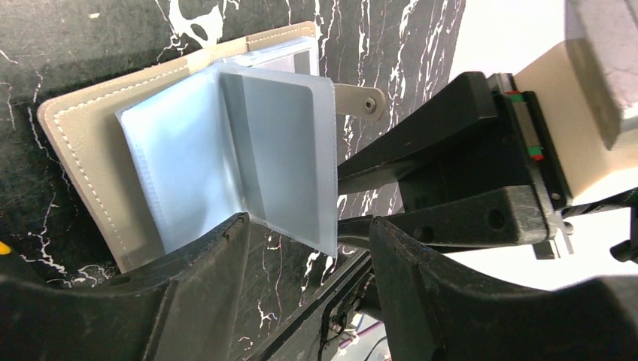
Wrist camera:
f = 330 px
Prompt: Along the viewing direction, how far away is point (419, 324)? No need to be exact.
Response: 3 in

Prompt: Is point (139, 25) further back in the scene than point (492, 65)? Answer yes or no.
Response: no

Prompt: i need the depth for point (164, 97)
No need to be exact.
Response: 4 in

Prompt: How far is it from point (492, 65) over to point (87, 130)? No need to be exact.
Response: 23 in

